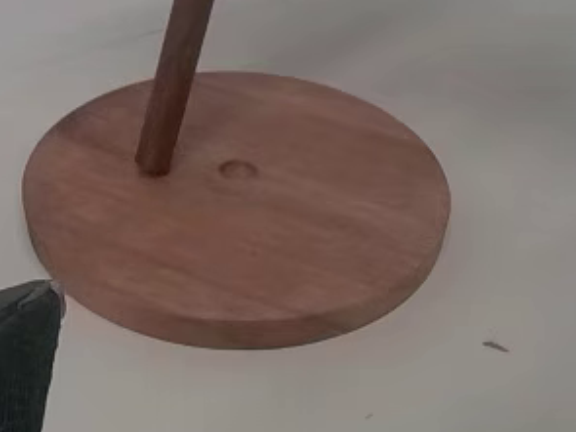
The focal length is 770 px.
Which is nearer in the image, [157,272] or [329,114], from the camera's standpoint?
[157,272]

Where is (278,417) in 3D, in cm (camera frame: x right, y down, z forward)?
(-0.3, 5.0, 19.2)

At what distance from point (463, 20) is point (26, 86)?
0.215 metres

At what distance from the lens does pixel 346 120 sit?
0.947 ft

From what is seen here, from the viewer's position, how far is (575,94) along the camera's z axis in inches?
13.27

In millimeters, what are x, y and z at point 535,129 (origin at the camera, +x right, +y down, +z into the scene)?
(98, -34, 313)

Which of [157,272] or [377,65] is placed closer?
[157,272]

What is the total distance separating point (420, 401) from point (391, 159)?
9.8cm

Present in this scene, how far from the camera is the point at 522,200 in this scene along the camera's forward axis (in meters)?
0.274

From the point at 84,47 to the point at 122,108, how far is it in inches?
3.01

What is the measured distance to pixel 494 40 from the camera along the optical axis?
37.6cm

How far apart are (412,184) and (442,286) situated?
3.9 centimetres

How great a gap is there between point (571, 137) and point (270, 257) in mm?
149

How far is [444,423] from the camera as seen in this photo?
7.60 inches

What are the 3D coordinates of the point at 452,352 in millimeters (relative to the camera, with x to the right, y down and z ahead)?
(45, 38, 214)

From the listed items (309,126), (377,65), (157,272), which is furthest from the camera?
(377,65)

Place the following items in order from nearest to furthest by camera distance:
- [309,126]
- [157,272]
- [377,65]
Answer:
[157,272]
[309,126]
[377,65]

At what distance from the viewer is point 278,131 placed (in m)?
0.277

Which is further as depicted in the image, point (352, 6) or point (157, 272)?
point (352, 6)

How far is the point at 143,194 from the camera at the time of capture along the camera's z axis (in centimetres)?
24.4

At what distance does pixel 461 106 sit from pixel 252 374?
16.9 cm

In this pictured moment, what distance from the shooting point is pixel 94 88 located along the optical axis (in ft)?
1.033

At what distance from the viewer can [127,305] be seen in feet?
0.685
